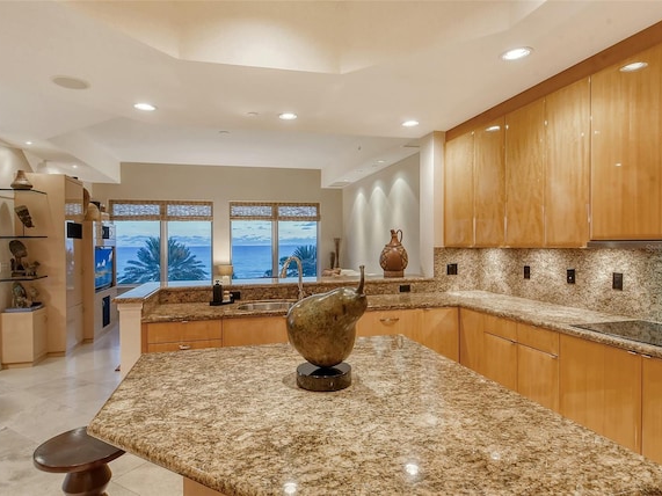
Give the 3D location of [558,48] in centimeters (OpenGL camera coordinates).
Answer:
(124, 109, -222)

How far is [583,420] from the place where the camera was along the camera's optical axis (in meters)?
2.18

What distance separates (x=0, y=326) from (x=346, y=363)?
15.1 feet

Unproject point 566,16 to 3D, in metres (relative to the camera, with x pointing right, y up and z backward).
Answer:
(1.10, 1.08, -1.90)

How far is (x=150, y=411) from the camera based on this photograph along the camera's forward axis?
110 cm

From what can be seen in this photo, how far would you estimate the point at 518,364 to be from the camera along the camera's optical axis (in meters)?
2.63

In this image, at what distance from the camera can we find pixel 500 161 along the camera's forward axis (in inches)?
125

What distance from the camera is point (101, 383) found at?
3.94m

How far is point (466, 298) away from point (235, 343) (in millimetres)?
1959

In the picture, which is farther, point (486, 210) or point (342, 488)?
point (486, 210)

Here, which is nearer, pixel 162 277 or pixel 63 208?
pixel 63 208

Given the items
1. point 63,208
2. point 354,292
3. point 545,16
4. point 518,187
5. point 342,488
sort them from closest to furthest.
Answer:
point 342,488, point 354,292, point 545,16, point 518,187, point 63,208

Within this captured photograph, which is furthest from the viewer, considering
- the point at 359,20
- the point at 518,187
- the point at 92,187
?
the point at 92,187

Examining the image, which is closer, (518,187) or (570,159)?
(570,159)

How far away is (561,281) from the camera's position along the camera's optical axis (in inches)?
119

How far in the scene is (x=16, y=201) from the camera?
4.55 meters

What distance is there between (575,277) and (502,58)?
1.62 metres

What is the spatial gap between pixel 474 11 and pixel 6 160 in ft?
16.5

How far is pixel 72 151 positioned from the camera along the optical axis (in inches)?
194

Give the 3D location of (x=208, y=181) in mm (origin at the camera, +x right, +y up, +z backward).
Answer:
(-2438, 1319, -7797)

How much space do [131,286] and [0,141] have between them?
3.85m

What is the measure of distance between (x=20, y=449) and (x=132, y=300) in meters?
1.30

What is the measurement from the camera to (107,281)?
632 centimetres
